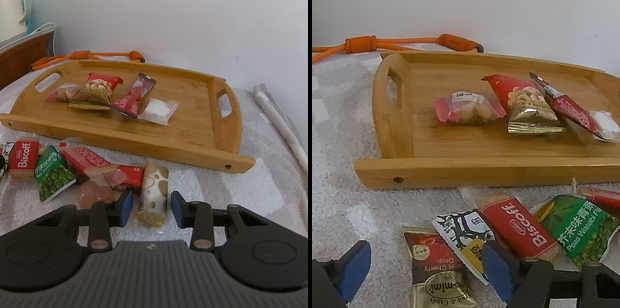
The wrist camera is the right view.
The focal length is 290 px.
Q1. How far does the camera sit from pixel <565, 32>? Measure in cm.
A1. approximately 54.0 cm

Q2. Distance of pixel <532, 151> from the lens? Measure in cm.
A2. approximately 26.6 cm

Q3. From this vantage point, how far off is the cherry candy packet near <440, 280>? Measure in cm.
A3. approximately 15.9 cm

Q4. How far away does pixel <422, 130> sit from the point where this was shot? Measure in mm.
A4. approximately 266 mm

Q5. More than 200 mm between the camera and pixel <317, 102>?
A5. yep

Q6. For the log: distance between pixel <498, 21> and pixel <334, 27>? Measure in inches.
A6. approximately 14.2 in

